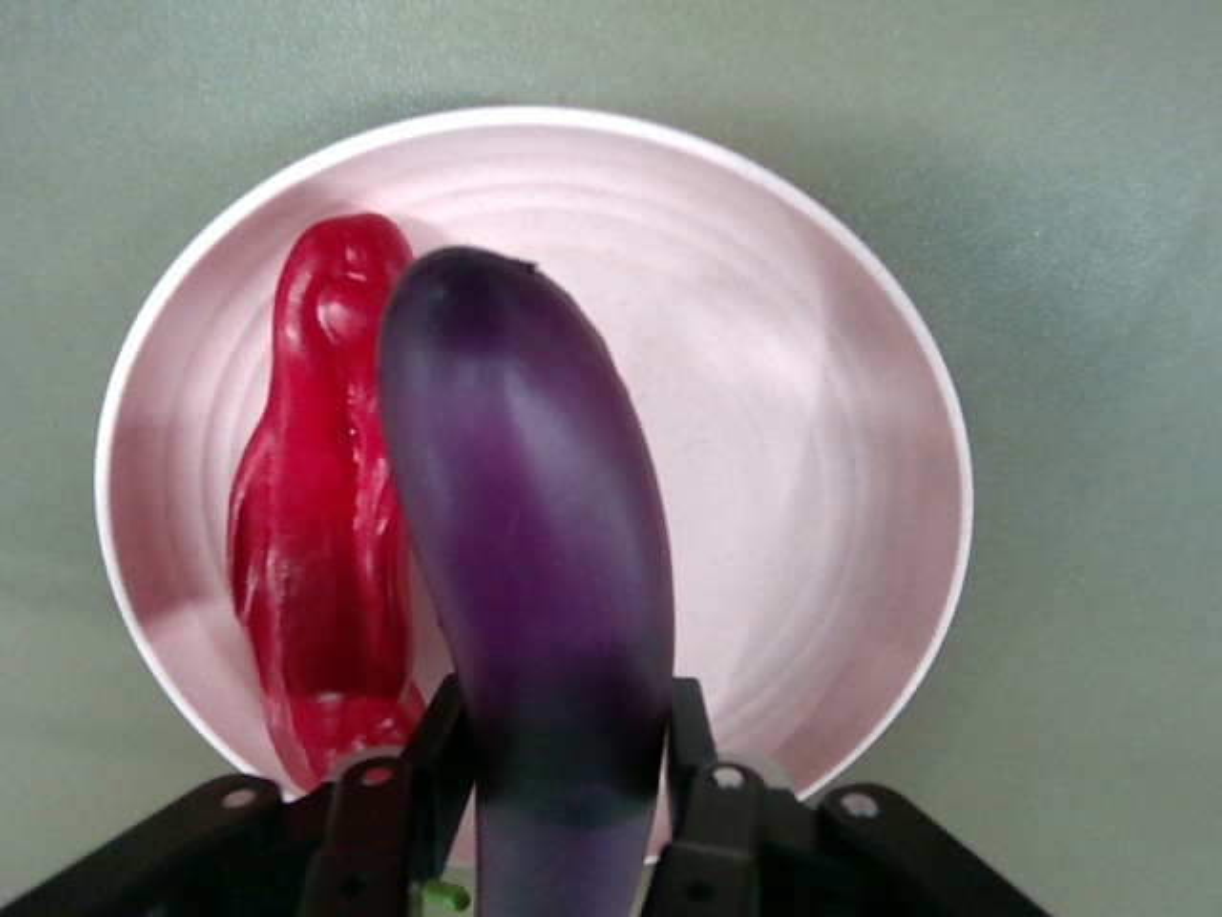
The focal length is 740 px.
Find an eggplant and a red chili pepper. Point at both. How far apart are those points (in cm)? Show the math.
Eggplant: pixel (516, 440), depth ≈ 10.2 cm
Red chili pepper: pixel (316, 520), depth ≈ 15.2 cm
Offset in the image plane ≈ 5.0 cm
Depth offset = 15.2 - 10.2 = 5.0 cm
Total distance = sqrt(offset in the image plane^2 + depth offset^2) = sqrt(5.0^2 + 5.0^2) = 7.1 cm
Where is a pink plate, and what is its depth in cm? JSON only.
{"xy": [783, 367], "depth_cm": 17.3}
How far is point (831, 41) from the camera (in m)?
0.153
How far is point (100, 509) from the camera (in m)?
0.159
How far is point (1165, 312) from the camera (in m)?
0.178
